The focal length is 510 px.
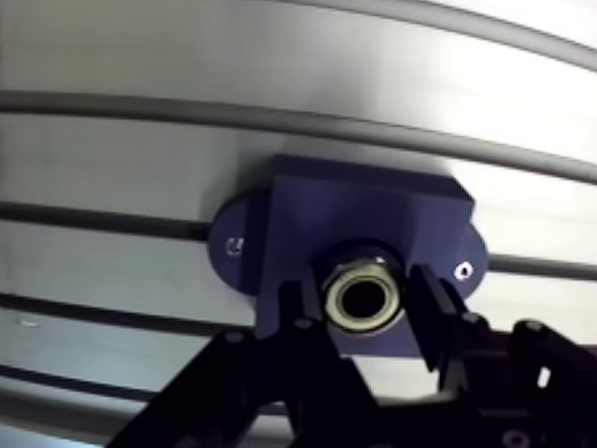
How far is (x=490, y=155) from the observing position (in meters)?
0.205

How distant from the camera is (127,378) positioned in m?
0.241

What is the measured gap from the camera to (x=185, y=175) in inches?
7.77

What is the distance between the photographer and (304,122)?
0.642 ft

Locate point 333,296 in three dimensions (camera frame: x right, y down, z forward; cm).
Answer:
(1.2, 2.6, 17.9)

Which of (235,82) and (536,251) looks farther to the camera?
(536,251)

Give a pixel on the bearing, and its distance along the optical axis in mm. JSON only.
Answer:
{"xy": [359, 299], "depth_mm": 183}

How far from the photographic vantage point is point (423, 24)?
178 mm

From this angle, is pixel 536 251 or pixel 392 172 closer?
pixel 392 172

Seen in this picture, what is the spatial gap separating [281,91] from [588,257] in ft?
0.552

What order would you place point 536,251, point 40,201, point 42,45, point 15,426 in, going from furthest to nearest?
1. point 15,426
2. point 536,251
3. point 40,201
4. point 42,45

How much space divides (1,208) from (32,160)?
0.035 metres

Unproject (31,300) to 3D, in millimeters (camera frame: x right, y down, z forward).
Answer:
(-133, 38, 226)

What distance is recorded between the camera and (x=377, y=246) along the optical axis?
0.182 meters

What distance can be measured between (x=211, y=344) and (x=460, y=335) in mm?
66

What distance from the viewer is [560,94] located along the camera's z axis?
0.616ft

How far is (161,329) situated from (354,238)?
10.7 centimetres

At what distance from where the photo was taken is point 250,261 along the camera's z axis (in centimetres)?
20.2
